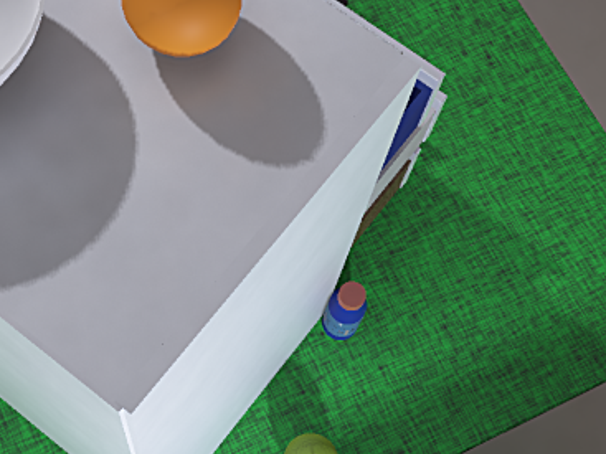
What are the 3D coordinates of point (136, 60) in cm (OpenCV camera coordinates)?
(-11.7, -11.7, 73.3)

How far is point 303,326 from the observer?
3.814ft

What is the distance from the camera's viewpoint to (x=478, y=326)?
1287mm

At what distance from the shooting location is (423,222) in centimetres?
133.2

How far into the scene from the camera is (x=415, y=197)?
134.4cm

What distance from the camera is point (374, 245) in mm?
1313

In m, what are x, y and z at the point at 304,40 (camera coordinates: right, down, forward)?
(0.001, -0.133, 0.752)

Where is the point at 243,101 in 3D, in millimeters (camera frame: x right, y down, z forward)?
(-41, -87, 729)

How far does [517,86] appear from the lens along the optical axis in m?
1.420

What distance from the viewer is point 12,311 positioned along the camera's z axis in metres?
0.656

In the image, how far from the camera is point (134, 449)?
76.8 cm

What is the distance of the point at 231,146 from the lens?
0.715 metres
